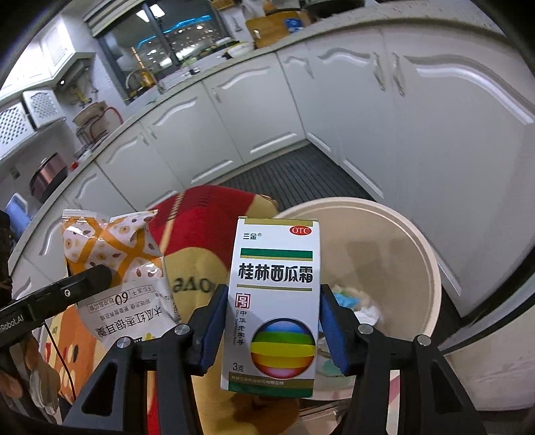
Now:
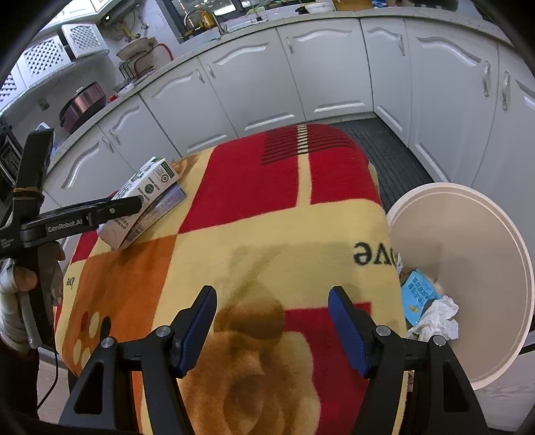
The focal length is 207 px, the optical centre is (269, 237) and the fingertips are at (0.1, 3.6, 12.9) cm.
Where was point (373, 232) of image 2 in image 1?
[188, 269]
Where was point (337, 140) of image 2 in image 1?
[198, 201]
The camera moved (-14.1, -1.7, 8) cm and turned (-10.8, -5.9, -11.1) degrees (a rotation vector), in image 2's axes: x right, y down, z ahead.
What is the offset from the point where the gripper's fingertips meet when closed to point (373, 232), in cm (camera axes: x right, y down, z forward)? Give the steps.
Same point in image 1: (188, 269)
Lens distortion: too large to triangulate
Estimated depth ≈ 13.6 cm
Right of the camera ≈ 7.6 cm
Down from the camera ≈ -0.4 cm
From the fingertips = (right, down, depth) − fingertips = (7.6, -0.4, 13.6) − (0.1, 3.6, 12.9) = (7.5, -4.0, 0.7) cm
Is that point where the fingertips would close? no
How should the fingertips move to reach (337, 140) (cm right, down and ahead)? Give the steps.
Same point in image 1: (198, 201)
Lens distortion: too large to triangulate
Estimated depth ≈ 20.6 cm
Right of the camera ≈ 7.7 cm
Down from the camera ≈ -11.0 cm
From the fingertips = (right, down, depth) − fingertips = (7.7, -11.0, 20.6) − (0.1, 3.6, 12.9) = (7.6, -14.6, 7.7) cm
Is that point where the fingertips would close? no
